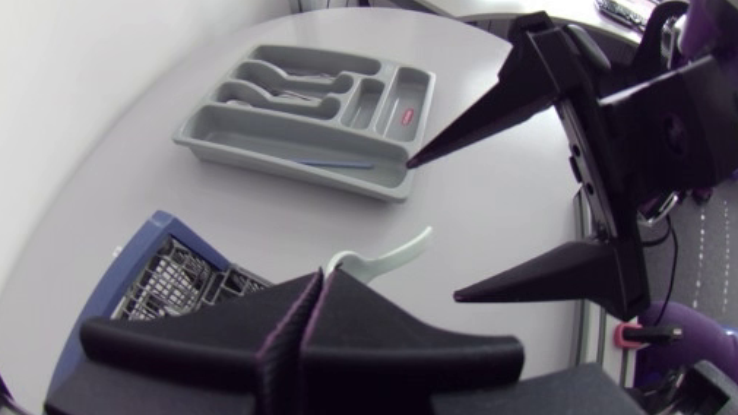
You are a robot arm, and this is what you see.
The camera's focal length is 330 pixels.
| range to the point at column 558, row 268 (cm) | 12.6 |
| 3D distance between the organizer at column 227, row 132 and the basket at column 174, row 284 (cm) | 33.7 |
| est. distance the point at column 240, row 279 to the point at column 582, row 269 (cm) | 23.5 |
| est. distance the point at column 148, row 273 to the point at column 462, row 221 (cm) | 35.9 |
| depth to the basket at column 174, row 284 (cm) | 23.9 |
| farther one between the point at column 462, row 221 and the organizer at column 227, row 132 | organizer at column 227, row 132 |
| the point at column 582, row 269 z-depth (cm) | 12.1 |
